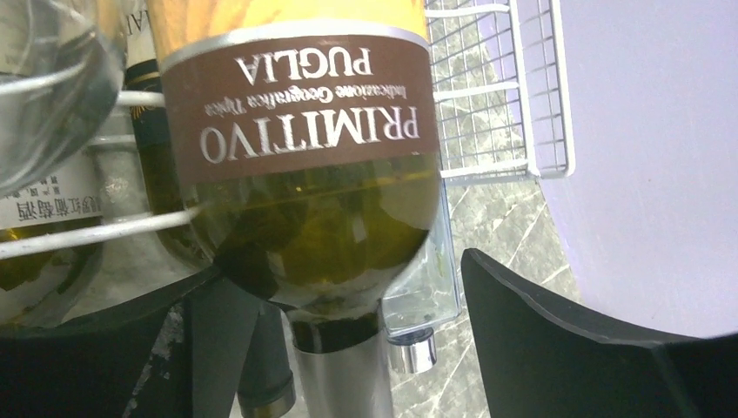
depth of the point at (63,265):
5.4 inches
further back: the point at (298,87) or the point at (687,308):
the point at (687,308)
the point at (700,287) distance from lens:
14.8 inches
